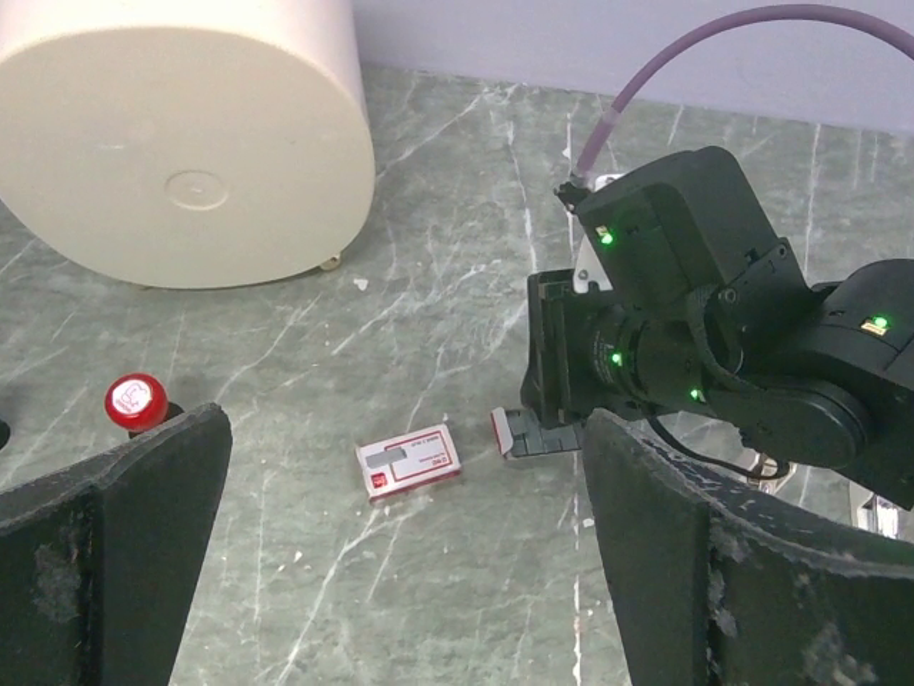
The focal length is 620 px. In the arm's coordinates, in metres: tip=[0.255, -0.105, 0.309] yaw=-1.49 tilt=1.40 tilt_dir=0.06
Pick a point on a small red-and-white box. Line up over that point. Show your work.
Small red-and-white box: at (407, 460)
Where the gripper would land: (374, 591)
Gap right in the picture ≈ 0.018 m
Gap up in the picture ≈ 0.085 m
Picture right, in the arm's axes = (cos(yaw), sin(yaw)) = (cos(-1.49), sin(-1.49)) = (0.081, -0.997)
Picture up, in the arm's axes = (-sin(yaw), cos(yaw)) = (0.997, 0.081)
Move = gap right · picture right + gap up · picture up = 0.018 · (0.081, -0.997) + 0.085 · (0.997, 0.081) = (0.086, -0.011) m
Target = tip + move = (0.255, -0.105) + (0.086, -0.011) = (0.341, -0.116) m
Length of the move = √(0.086² + (-0.011)²) = 0.087 m
Lined up before moving (within 0.02 m)? 0.087 ≥ 0.02, so no
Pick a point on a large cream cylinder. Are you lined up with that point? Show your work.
Large cream cylinder: at (167, 115)
Where the gripper would land: (374, 591)
Gap right in the picture ≈ -0.128 m
Gap up in the picture ≈ 0.213 m
Picture right, in the arm's axes = (cos(yaw), sin(yaw)) = (cos(-1.49), sin(-1.49)) = (0.081, -0.997)
Picture up, in the arm's axes = (-sin(yaw), cos(yaw)) = (0.997, 0.081)
Move = gap right · picture right + gap up · picture up = -0.128 · (0.081, -0.997) + 0.213 · (0.997, 0.081) = (0.202, 0.145) m
Target = tip + move = (0.255, -0.105) + (0.202, 0.145) = (0.457, 0.040) m
Length of the move = √(0.202² + 0.145²) = 0.249 m
Lined up (within 0.02 m)? 0.249 ≥ 0.02, so no
